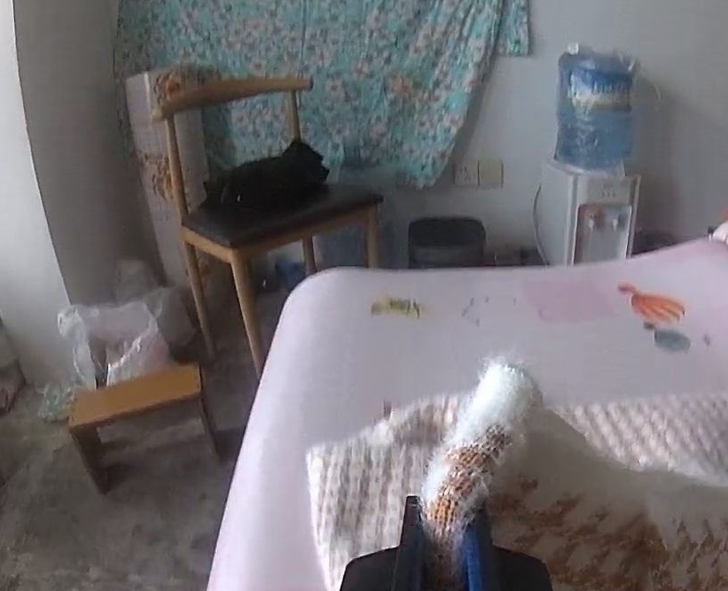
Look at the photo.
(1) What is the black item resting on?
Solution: The seat of the wooden chair
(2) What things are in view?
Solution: A wooden chair, a small stool, plastic bags, a floral cloth, a dark bin, a water dispenser with a blue bottle, a pink-covered surface, patterned cloth and a gripper.
(3) What's the distance to the white dispenser at x=591, y=216 from the camera position?
Solution: Measured from the camera, the white dispenser at x=591, y=216 is 1.65 meters away.
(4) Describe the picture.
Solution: A gripper holds part of a patterned fuzzy cloth over a pale pink surface, in a room with a chair, a stool, a floral curtain and a water dispenser.
(5) Of point x=260, y=87 and point x=459, y=547, which is a longer way from the camera?
Solution: Of point x=260, y=87 and point x=459, y=547, the one sitting further away is point x=260, y=87.
(6) Which one is more distant from the lens: point x=331, y=110 or point x=563, y=282?
Solution: Between point x=331, y=110 and point x=563, y=282, the object deeper in the scene is point x=331, y=110.
